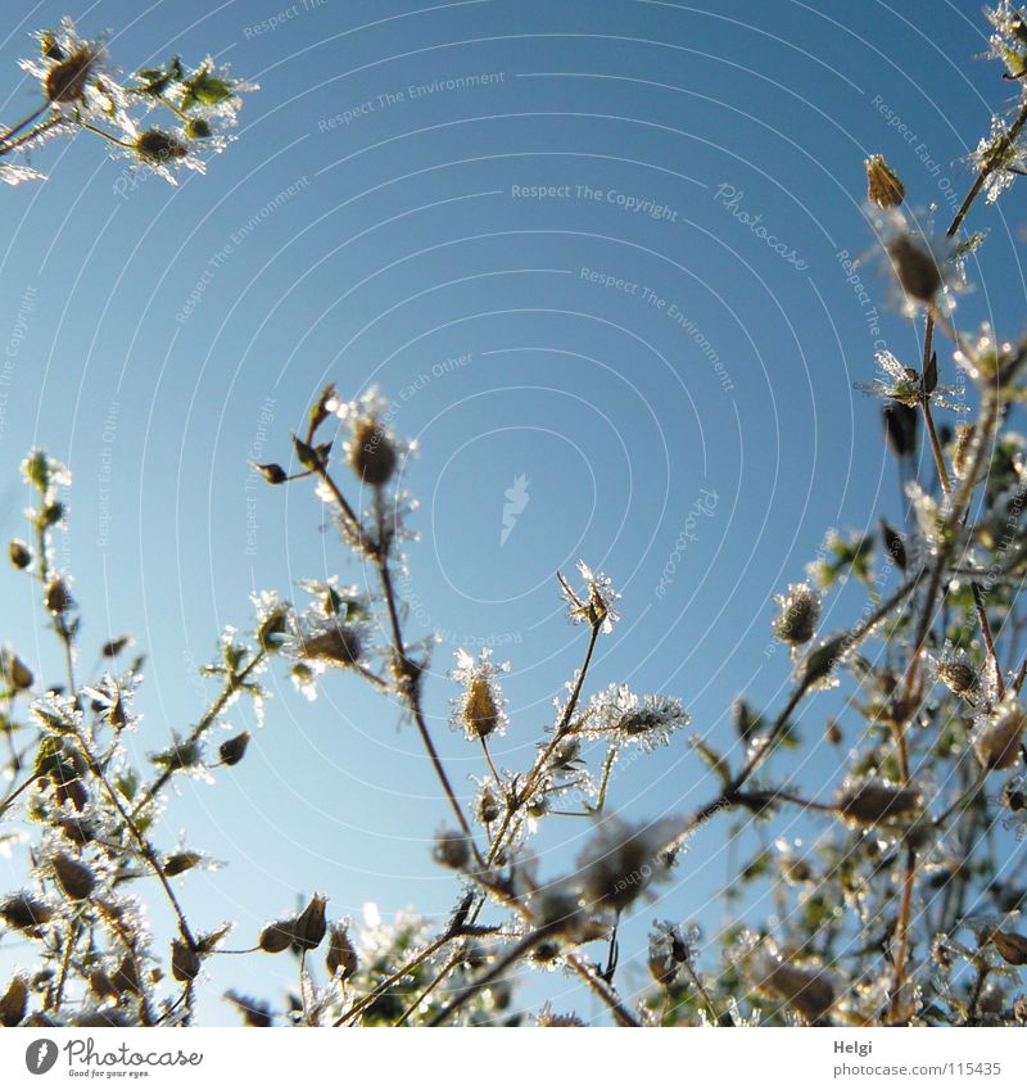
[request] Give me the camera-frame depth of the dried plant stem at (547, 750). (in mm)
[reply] ~140 millimeters
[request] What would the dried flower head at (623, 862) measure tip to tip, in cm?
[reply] ~1.5 centimeters
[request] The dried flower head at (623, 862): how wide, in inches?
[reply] ~0.4 inches
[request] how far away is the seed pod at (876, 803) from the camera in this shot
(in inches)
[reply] ~5.5 inches
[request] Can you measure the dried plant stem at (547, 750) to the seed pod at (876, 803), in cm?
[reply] ~4.3 centimeters
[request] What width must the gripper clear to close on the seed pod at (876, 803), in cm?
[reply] ~0.6 centimeters
